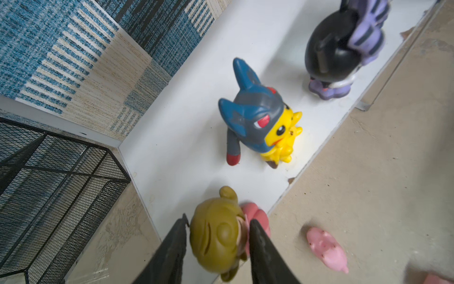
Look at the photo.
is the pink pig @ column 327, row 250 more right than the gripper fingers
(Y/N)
Y
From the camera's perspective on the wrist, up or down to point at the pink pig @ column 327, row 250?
down
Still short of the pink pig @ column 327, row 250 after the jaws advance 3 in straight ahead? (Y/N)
N
